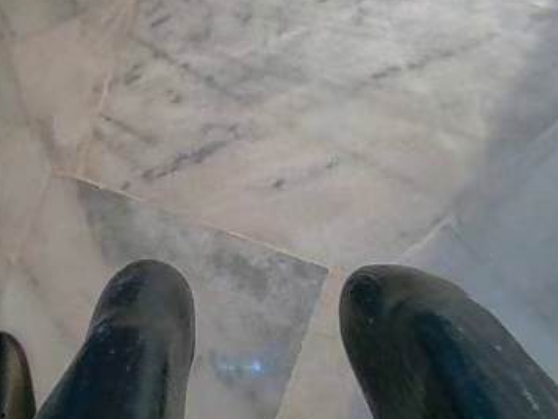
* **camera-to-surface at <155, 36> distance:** 69.5 cm.
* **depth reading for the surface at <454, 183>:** 65.8 cm.
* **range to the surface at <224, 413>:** 63.0 cm.
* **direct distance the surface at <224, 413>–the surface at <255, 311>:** 10.9 cm.
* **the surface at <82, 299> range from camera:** 65.1 cm.
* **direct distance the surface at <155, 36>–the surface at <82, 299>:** 29.7 cm.
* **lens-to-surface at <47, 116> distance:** 68.5 cm.
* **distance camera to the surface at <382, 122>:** 66.9 cm.
